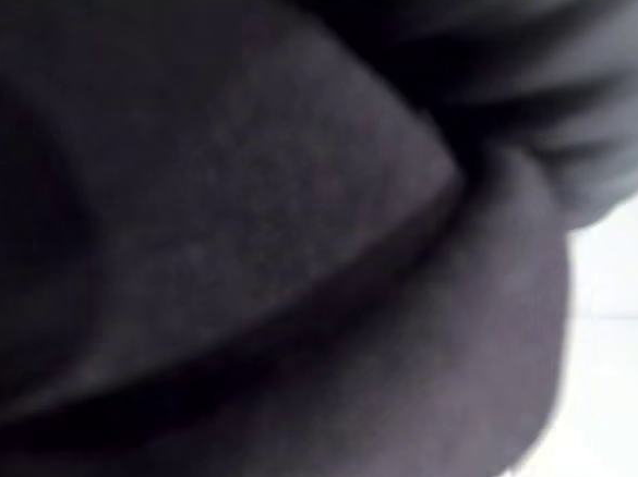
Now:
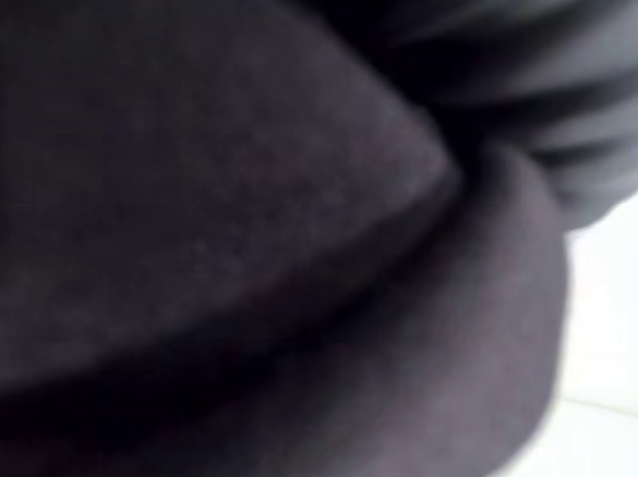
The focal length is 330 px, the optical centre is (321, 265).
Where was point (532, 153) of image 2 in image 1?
on the gripper
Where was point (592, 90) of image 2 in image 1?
on the gripper
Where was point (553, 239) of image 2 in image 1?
on the gripper
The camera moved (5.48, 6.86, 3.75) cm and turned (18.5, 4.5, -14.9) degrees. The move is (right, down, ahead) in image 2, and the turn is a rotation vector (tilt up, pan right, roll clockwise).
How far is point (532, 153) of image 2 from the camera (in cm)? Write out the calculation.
In image 1: it moves with the camera, so can't triangulate
Depth by eye: about 5.6 cm
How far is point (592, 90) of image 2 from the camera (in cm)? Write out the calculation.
In image 1: it moves with the camera, so can't triangulate
Depth by eye: about 4.6 cm
